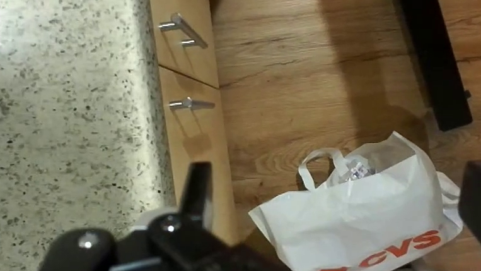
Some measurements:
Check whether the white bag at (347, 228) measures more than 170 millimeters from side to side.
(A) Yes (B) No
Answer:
A
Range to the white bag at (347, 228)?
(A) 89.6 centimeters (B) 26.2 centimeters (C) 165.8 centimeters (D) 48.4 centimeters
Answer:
A
